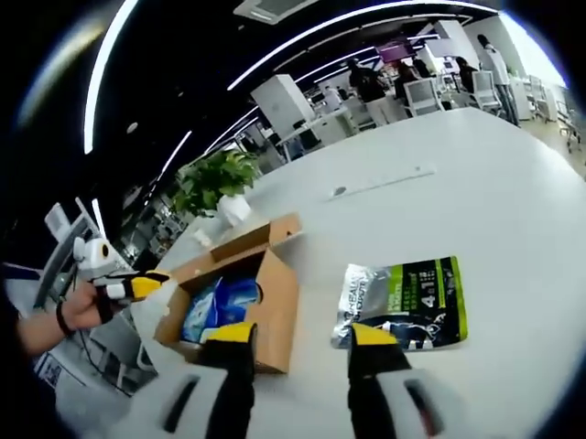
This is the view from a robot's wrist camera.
The depth of the silver-and-green foil pouch seen at (407, 297) is 0.193 m.
Checking the spot at pixel (239, 83) against the spot at pixel (442, 304), the one with less depth is the spot at pixel (442, 304).
From where the picture was taken, the spot at pixel (355, 209) is about 0.391 m away.
Compared with the spot at pixel (432, 337), the spot at pixel (341, 97) is farther from the lens by 4.567 m.
The nearer to the camera, of the spot at pixel (390, 144) and the spot at pixel (265, 294), is the spot at pixel (265, 294).
